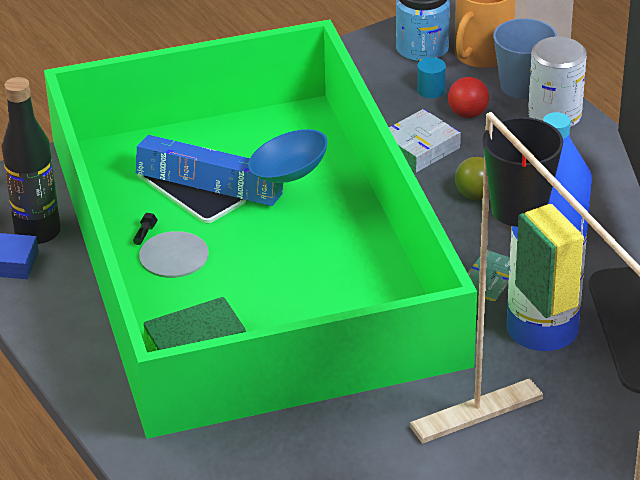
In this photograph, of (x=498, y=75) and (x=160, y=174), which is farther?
(x=498, y=75)

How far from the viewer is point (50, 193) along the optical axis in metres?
2.522

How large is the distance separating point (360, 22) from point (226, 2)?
328mm

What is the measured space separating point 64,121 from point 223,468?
566 mm

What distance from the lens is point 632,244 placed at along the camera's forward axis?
253.2 cm

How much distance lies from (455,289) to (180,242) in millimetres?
425

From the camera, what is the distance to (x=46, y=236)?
2.554 m

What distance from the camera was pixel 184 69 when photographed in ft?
8.853

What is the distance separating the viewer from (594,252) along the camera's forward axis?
252.1 centimetres

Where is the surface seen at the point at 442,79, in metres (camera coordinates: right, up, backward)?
(0.172, 0.225, -2.776)

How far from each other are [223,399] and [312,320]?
14.0cm

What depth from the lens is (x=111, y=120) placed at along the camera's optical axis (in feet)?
8.911

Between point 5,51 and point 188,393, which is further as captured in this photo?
point 5,51

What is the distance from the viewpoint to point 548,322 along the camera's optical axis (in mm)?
2351

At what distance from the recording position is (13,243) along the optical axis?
8.253ft

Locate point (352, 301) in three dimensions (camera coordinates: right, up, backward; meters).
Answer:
(0.040, -0.076, -2.453)

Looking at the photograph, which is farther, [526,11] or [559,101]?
[526,11]
